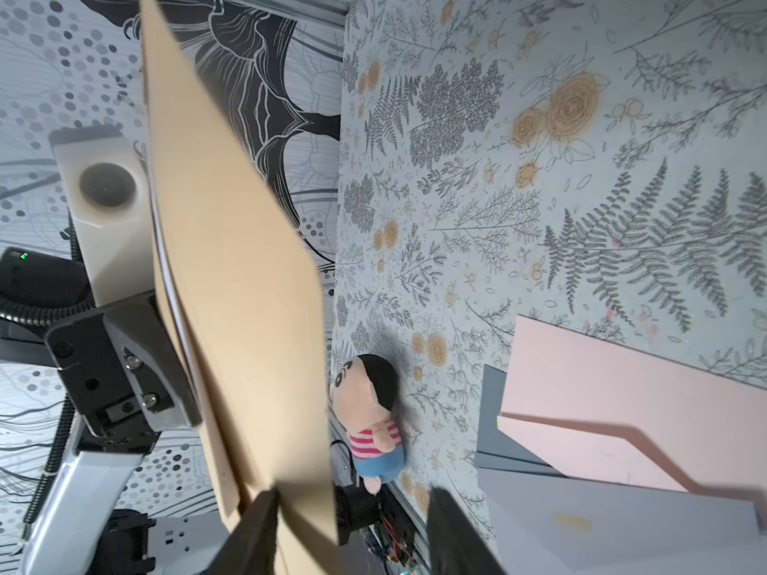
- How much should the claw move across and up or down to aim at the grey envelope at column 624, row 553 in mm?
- Right: 185 mm, down: 160 mm.
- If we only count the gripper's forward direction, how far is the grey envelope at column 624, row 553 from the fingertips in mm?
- About 84 mm.
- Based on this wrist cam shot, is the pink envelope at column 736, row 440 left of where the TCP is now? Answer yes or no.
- No.
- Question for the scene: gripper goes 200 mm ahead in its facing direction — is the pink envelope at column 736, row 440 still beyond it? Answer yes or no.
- No.
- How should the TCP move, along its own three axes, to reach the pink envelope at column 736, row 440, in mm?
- Right: 218 mm, down: 65 mm, forward: 88 mm.
